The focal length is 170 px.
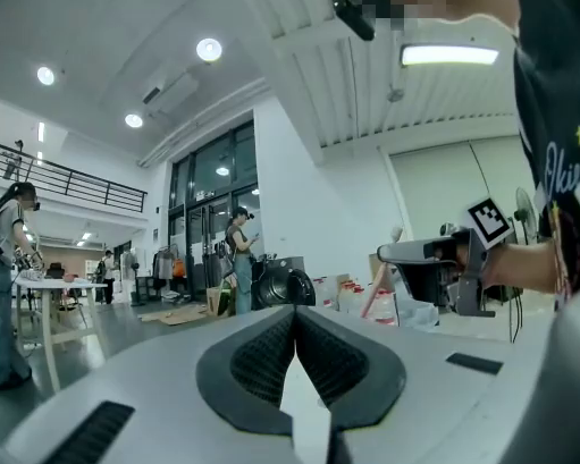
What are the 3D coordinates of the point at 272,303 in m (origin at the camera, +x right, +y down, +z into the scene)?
(-0.217, 0.919, 2.105)

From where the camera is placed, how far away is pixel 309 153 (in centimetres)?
250.5

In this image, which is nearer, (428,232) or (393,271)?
(393,271)

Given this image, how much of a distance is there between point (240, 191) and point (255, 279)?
2.349m

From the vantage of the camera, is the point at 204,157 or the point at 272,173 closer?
the point at 272,173

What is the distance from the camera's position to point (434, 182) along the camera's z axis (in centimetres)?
221.9

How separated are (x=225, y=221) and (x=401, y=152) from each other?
149.32 inches

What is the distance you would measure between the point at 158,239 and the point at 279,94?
493.3cm

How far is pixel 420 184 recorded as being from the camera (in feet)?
7.535

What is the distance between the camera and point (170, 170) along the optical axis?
474.6 centimetres

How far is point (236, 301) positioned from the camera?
1.860m

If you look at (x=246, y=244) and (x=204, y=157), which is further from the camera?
(x=204, y=157)

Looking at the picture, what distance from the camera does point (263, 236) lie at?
3.048m

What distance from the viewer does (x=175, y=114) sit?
12.293 feet

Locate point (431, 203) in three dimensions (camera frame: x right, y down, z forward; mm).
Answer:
(2229, -426, 2214)

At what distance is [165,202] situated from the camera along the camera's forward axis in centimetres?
447.8

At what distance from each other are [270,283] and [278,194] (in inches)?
61.43

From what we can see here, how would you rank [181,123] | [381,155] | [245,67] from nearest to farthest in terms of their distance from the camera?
[381,155], [245,67], [181,123]

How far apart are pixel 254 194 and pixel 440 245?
12.063ft

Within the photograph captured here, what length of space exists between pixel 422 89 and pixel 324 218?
7.783 feet

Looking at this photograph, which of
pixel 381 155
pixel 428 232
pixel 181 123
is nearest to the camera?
pixel 428 232

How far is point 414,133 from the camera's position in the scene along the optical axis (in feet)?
7.318

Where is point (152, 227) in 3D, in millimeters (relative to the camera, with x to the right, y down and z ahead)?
(-4204, -102, 4429)
